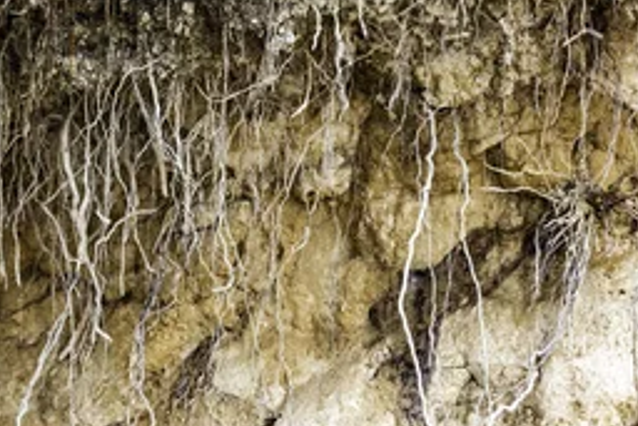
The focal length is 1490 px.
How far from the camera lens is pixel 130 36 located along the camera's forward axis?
9.47ft

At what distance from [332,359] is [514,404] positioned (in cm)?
40

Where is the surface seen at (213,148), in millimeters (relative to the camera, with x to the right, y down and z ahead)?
(-213, -130, 2998)

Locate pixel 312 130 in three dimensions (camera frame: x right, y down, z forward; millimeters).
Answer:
(-13, -167, 3034)

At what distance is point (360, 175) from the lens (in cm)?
311

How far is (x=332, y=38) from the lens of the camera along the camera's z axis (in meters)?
2.90

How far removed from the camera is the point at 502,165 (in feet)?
10.2

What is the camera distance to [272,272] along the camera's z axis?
3.13 meters

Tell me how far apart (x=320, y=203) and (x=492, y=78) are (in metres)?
0.46

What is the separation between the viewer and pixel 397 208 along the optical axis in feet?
10.2

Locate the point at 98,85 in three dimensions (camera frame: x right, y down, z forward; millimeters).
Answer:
(-434, -249, 2914)

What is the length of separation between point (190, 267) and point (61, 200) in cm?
31

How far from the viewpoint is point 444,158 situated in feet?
10.1

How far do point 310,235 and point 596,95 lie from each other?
2.15 feet

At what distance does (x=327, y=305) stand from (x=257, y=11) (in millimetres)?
699

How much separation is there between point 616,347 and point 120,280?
1.02m

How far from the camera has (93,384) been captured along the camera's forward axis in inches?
127

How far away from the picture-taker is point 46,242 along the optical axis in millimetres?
3173
